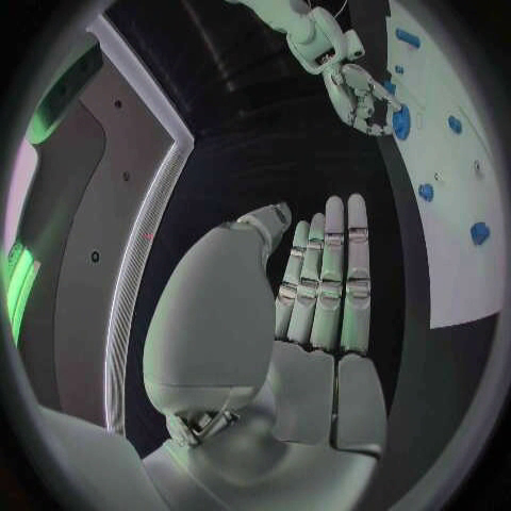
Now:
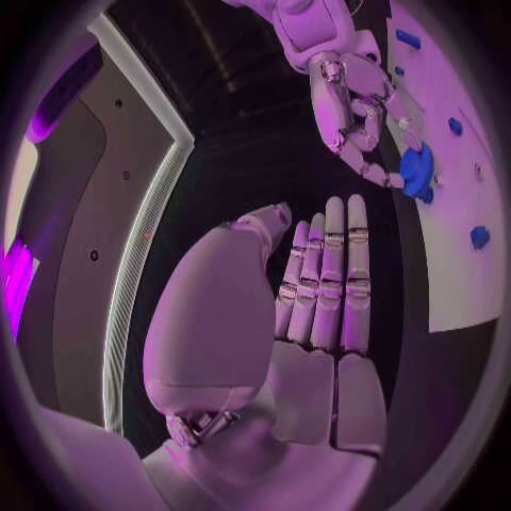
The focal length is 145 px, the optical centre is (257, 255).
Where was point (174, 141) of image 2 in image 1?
[173, 141]
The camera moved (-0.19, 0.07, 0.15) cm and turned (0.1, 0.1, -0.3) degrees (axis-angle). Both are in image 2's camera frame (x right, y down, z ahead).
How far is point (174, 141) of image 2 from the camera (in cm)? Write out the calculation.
Match in image 1: (173, 141)
Lens distortion: too large to triangulate
Estimated depth ≈ 149.2 cm
